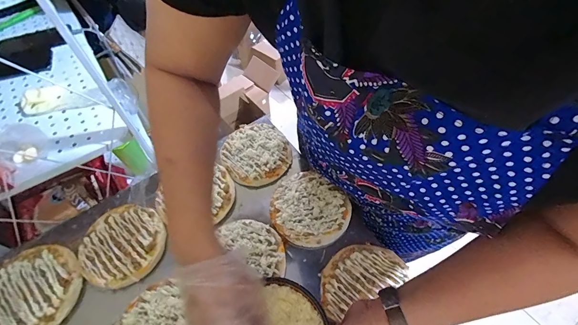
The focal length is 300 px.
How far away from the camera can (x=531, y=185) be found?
0.665 feet

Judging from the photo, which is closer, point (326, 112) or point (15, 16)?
point (326, 112)

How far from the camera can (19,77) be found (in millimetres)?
656

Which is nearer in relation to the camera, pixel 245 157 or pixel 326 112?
pixel 326 112

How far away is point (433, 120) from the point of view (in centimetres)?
19.1

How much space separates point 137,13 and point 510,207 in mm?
1173

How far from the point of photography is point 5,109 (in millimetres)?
600

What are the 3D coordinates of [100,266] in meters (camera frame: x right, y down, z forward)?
(-0.318, 0.176, 0.506)

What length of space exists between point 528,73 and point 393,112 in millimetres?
80

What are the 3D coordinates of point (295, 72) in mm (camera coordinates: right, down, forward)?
(6, -80, 264)

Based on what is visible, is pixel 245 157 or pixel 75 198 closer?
pixel 245 157

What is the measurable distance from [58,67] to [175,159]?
56.2 cm

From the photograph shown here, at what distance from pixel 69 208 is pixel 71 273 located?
226mm

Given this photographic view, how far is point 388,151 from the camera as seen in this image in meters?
0.218

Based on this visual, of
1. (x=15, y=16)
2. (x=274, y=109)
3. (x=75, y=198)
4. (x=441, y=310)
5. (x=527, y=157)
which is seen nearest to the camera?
(x=527, y=157)

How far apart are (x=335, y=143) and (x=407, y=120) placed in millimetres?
61

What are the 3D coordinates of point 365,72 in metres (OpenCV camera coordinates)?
(0.050, -0.059, 0.196)

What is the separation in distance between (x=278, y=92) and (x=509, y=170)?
1777mm

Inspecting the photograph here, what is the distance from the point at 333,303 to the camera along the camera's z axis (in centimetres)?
47.6

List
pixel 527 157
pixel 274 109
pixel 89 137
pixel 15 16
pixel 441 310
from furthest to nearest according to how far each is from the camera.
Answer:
1. pixel 274 109
2. pixel 15 16
3. pixel 89 137
4. pixel 441 310
5. pixel 527 157

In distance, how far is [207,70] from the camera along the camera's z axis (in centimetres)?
34.3

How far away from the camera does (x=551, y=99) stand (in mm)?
135

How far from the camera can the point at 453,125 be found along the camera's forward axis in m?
0.183
